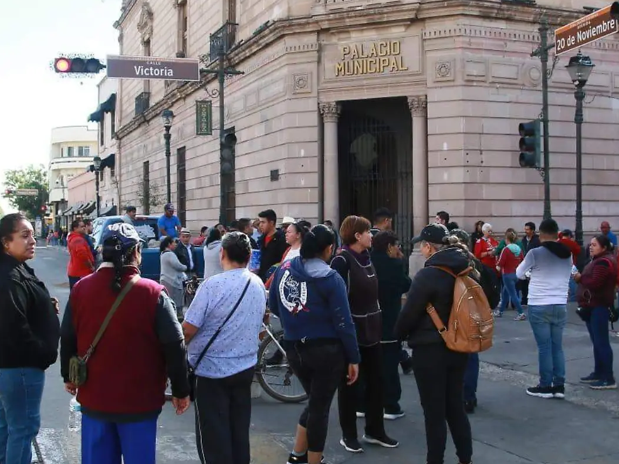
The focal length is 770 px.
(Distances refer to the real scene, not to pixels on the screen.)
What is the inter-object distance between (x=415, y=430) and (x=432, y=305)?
1828 millimetres

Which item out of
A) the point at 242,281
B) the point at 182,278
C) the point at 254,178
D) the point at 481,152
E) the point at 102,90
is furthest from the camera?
the point at 102,90

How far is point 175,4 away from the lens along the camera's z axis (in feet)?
97.9

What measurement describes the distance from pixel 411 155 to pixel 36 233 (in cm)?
6470

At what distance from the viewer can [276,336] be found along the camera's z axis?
25.7 ft

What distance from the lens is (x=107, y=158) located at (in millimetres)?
42997

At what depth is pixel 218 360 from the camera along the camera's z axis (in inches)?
188

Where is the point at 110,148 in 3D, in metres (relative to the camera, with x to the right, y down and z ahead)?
(-11.39, -4.78, 43.85)

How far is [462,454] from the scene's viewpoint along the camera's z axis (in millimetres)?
5466

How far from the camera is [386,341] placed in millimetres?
6787

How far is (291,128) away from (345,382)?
44.9 feet

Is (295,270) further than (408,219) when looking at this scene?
No

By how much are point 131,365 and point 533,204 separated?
15310mm

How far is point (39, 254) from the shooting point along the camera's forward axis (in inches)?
1539

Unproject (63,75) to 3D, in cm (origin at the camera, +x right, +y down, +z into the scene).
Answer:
(-497, -317, 1543)

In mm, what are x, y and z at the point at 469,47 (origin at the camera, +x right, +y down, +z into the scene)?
(3681, -4252, 17577)

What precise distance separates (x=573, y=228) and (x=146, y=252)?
1045 centimetres

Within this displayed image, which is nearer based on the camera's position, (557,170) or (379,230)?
(379,230)

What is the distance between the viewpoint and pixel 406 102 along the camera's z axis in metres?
18.9

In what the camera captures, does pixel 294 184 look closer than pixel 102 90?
Yes

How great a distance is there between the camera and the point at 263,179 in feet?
68.6

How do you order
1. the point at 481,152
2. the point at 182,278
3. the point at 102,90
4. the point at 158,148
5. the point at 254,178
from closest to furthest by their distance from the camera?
the point at 182,278
the point at 481,152
the point at 254,178
the point at 158,148
the point at 102,90

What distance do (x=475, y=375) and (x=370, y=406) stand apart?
5.43 feet
